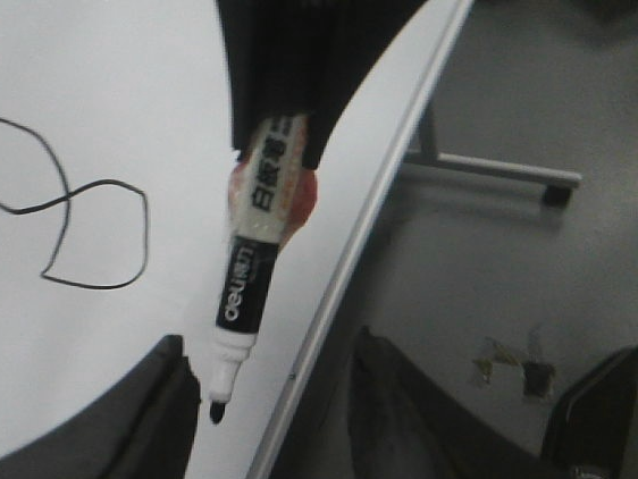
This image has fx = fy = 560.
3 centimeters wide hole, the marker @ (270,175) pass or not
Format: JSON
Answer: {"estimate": true}
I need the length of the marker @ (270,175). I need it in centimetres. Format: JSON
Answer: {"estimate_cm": 9}
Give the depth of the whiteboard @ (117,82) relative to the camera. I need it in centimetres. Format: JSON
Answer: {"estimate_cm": 36}
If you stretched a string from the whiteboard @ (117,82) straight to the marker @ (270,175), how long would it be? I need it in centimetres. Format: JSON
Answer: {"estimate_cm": 24}
